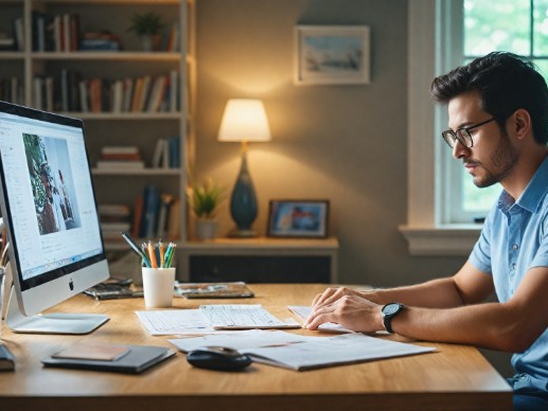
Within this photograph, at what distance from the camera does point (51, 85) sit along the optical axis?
3.90 meters

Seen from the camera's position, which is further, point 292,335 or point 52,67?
point 52,67

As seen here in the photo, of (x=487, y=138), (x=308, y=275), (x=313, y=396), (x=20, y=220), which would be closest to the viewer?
(x=313, y=396)

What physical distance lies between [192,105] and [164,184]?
1.32ft

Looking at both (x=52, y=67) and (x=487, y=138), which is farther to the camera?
(x=52, y=67)

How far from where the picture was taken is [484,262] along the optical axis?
2.12m

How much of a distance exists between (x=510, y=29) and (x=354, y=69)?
2.52 ft

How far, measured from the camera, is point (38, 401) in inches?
47.7

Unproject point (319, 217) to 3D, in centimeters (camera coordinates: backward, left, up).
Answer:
(-398, -21, -6)

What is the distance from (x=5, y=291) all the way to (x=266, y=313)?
551mm

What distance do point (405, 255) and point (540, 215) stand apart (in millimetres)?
2326

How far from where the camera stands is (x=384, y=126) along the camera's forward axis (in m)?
4.05

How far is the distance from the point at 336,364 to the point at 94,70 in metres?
3.01

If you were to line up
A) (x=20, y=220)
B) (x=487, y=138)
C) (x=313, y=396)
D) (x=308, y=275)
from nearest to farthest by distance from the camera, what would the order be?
(x=313, y=396) < (x=20, y=220) < (x=487, y=138) < (x=308, y=275)

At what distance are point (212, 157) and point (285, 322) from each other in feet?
7.72

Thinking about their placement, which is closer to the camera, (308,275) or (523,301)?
(523,301)

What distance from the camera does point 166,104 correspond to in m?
3.90

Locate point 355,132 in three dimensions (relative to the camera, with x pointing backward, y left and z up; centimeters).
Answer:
(-406, -38, 34)

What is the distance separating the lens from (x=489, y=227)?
209 cm

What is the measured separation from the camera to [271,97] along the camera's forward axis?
13.3 ft

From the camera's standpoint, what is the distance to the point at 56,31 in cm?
388

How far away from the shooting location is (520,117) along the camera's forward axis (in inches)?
74.3

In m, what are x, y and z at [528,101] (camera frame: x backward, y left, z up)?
(-1.89, -0.56, 0.23)
